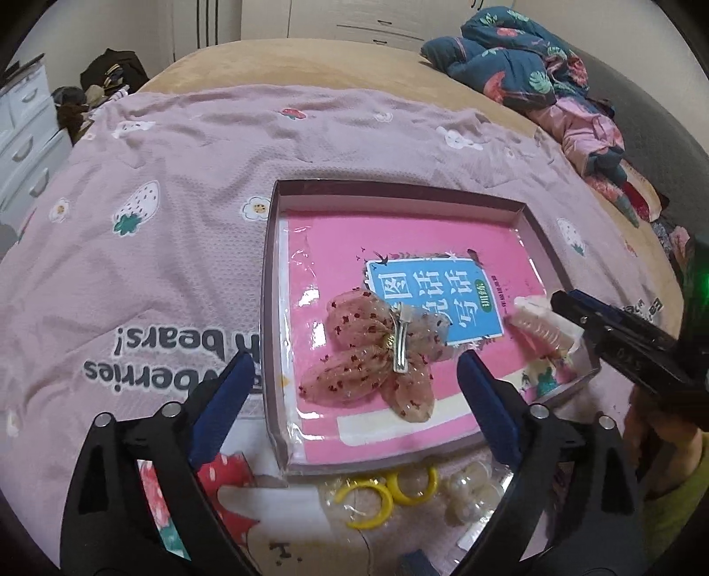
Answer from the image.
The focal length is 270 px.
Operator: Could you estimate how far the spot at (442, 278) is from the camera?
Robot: About 24 centimetres.
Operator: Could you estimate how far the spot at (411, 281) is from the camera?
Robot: About 23 centimetres.
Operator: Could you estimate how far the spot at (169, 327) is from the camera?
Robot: About 17 centimetres.
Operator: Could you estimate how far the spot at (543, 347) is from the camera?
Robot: About 22 centimetres.
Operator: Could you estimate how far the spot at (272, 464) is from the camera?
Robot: About 14 centimetres.
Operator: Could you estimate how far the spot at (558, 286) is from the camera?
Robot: About 25 centimetres.
